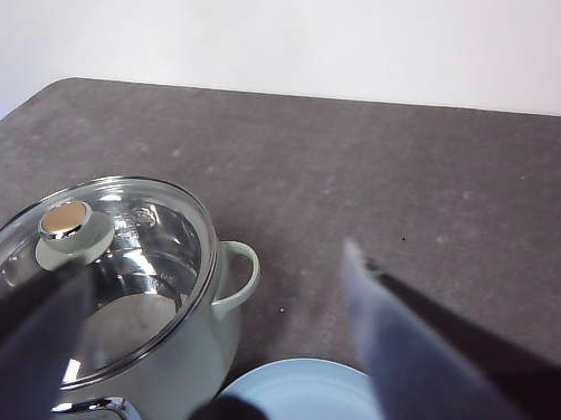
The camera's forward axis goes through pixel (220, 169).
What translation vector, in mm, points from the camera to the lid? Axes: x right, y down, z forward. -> (-80, 74, 541)
